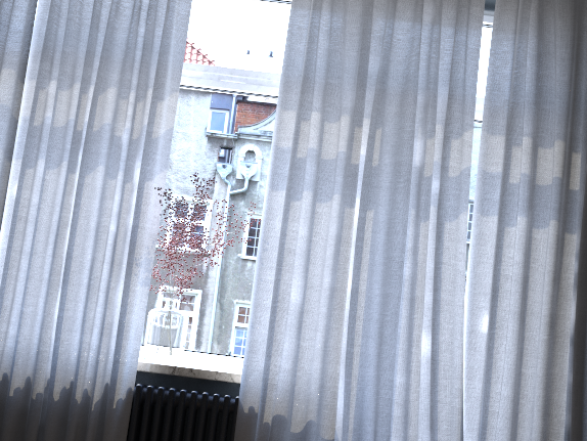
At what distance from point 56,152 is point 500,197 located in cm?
189

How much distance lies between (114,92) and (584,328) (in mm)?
2222

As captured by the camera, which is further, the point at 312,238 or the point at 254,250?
the point at 254,250

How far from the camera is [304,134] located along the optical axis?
386 cm

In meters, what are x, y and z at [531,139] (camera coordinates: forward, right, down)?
(3.91, 1.02, -0.35)

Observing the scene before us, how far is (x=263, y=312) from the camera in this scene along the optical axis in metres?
3.76

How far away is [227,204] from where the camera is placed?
4.24 m

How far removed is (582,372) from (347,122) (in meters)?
1.43

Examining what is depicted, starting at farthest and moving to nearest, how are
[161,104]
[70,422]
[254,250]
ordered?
[254,250] > [161,104] > [70,422]

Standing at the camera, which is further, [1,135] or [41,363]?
[1,135]

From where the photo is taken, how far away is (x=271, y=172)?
387 centimetres

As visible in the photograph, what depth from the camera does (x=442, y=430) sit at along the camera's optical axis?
3.62m

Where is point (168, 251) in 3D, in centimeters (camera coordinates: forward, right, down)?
(396, -55, 13)

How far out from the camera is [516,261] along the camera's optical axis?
382 centimetres

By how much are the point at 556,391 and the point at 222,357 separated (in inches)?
57.3

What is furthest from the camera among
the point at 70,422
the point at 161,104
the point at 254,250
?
the point at 254,250

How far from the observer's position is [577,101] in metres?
3.89

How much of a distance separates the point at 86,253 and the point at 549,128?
203 cm

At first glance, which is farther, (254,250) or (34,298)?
(254,250)

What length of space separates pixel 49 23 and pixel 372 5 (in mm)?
1400

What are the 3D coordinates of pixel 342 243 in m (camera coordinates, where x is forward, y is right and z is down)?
(3.78, 0.20, 0.09)

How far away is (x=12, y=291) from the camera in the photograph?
3.74 metres

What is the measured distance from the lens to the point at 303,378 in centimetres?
368
